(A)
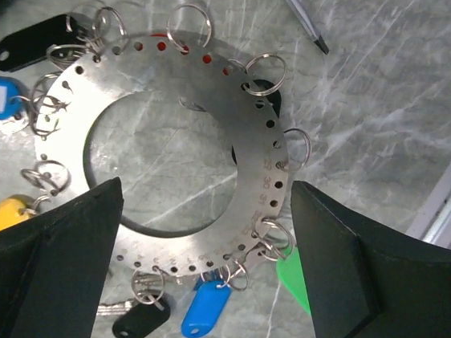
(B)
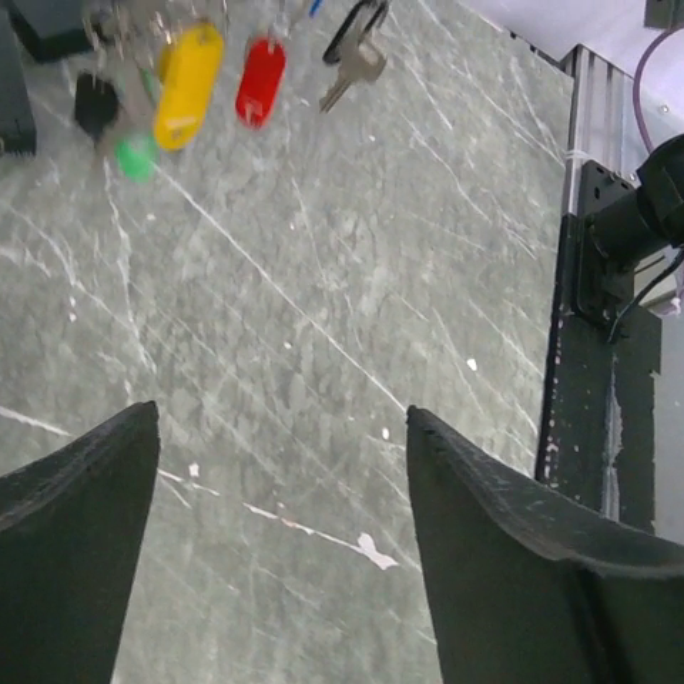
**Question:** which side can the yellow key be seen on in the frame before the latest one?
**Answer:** Left

